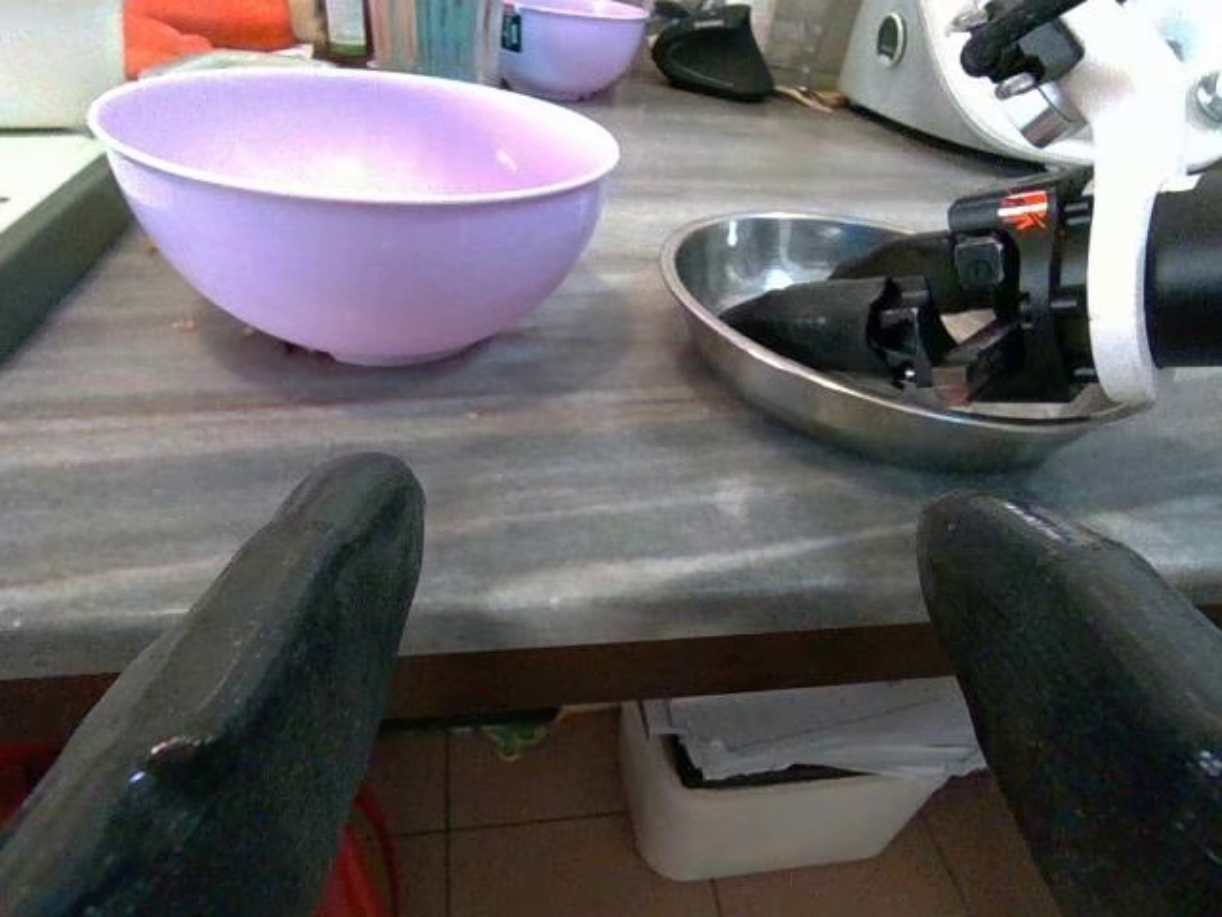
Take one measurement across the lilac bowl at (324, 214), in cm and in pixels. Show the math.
Actual span ≈ 11.9 cm
Opposite edges: (125, 198), (590, 236)
Apparent span = √((590 - 125)² + (236 - 198)²) = 467 px
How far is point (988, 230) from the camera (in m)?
0.203
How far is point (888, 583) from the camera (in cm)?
18.7
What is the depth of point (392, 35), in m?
0.407
